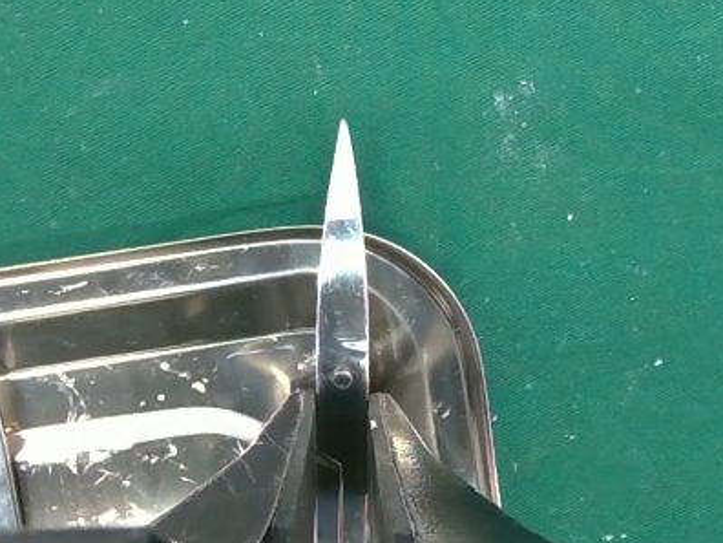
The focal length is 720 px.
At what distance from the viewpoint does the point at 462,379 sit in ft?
0.48

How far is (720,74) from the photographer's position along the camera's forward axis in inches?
5.99

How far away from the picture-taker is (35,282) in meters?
0.14

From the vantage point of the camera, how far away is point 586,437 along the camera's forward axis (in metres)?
0.15

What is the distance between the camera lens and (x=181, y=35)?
0.15 m

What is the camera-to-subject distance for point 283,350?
0.485ft

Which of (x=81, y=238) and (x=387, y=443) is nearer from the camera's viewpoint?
(x=387, y=443)

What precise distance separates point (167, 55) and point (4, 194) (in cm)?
4.3

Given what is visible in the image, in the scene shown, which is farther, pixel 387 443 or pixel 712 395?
pixel 712 395

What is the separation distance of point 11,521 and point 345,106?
0.11 metres

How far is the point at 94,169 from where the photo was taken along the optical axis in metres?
0.14

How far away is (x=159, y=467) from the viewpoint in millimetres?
148

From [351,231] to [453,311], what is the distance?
0.087 feet

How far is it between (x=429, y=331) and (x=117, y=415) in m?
0.07

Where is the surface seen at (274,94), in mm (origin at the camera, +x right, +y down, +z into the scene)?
(-18, -35, 147)

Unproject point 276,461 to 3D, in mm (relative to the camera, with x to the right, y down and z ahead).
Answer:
(-12, 28, 103)

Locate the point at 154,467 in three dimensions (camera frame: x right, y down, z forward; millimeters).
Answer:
(-44, 41, 148)

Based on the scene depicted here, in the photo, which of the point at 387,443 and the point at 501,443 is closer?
the point at 387,443

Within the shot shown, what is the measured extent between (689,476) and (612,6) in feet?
0.33

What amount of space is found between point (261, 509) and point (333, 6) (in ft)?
0.34

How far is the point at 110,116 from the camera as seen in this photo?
0.477 feet
